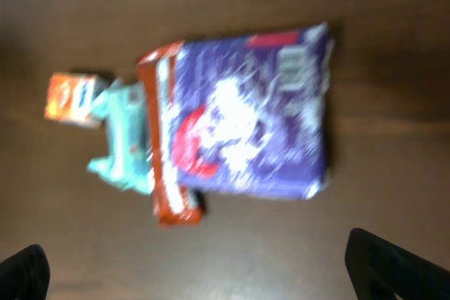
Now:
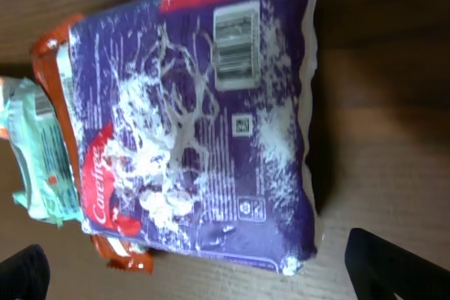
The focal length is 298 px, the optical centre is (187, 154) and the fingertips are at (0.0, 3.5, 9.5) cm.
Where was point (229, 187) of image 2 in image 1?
[281, 142]
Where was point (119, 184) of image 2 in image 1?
[203, 144]
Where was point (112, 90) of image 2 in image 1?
[207, 87]
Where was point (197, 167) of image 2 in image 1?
[262, 131]
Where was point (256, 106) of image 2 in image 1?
[300, 99]
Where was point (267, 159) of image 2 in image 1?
[304, 127]
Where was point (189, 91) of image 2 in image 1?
[262, 89]
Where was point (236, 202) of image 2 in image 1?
[284, 152]
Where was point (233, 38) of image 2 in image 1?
[290, 64]
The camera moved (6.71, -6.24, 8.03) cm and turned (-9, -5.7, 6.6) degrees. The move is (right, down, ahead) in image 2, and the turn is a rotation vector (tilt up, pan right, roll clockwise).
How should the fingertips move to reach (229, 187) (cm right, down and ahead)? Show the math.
Match in image 1: (281, 142)
Lens distortion: small
With the camera's turn undone = (281, 142) rotated by (9, 5.7, -6.6) degrees = (312, 80)
Parallax in y = 80 - 187 = -107 px
Pixels from centre = 80 - 154 = -74 px
Depth = (focal length * move down - pixels from centre * move ahead) / parallax = (298 * (-6.24) - (-74) * 8.03) / (-107) = (-1859.52 - (-594.22)) / (-107) = -1265.3 / (-107) = 11.8 cm
Right of the camera = (x - centre x) * depth / focal length = (229 - 187) * 11.8 / 298 = 1.7 cm
Down from the camera = (y - centre y) * depth / focal length = (187 - 154) * 11.8 / 298 = 1.3 cm
Offset = (right, down, depth) - fingertips = (1.7, 1.3, 11.8) - (0.0, 3.5, 9.5) = (1.7, -2.2, 2.3) cm
Between the fingers? no
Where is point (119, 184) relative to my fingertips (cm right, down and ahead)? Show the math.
Match in image 1: (203, 144)
Lens distortion: small
With the camera's turn undone = (203, 144) rotated by (9, 5.7, -6.6) degrees = (230, 93)
Parallax in x = 230 - 119 = 111 px
Pixels from centre = 230 - 187 = 43 px
Depth = (focal length * move right - pixels from centre * move ahead) / parallax = (298 * 6.71 - 43 * 8.03) / 111 = (1999.58 - 345.29) / 111 = 1654.29 / 111 = 14.9 cm
Right of the camera = (x - centre x) * depth / focal length = (119 - 187) * 14.9 / 298 = -3.4 cm
Down from the camera = (y - centre y) * depth / focal length = (184 - 154) * 14.9 / 298 = 1.5 cm
Offset = (right, down, depth) - fingertips = (-3.4, 1.5, 14.9) - (0.0, 3.5, 9.5) = (-3.4, -2.0, 5.4) cm
Between the fingers? no
